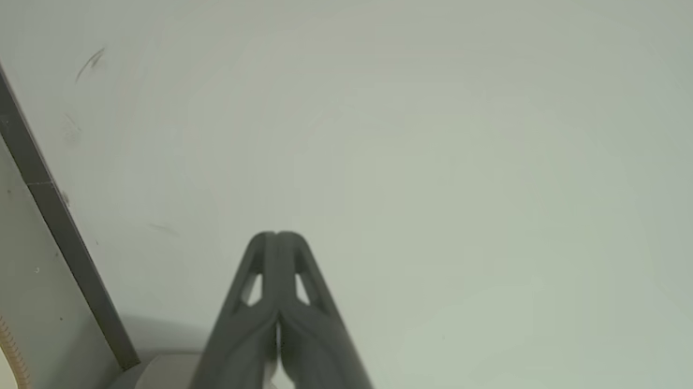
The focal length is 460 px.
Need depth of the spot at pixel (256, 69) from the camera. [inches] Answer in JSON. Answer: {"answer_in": 17.3}
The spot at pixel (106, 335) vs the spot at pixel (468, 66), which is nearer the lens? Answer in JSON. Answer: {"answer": "spot at pixel (468, 66)"}
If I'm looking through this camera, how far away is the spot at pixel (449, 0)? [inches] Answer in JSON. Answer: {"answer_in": 15.7}
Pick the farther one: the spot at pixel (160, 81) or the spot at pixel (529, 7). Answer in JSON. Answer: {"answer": "spot at pixel (160, 81)"}
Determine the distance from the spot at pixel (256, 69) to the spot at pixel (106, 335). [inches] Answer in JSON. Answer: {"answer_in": 19.2}
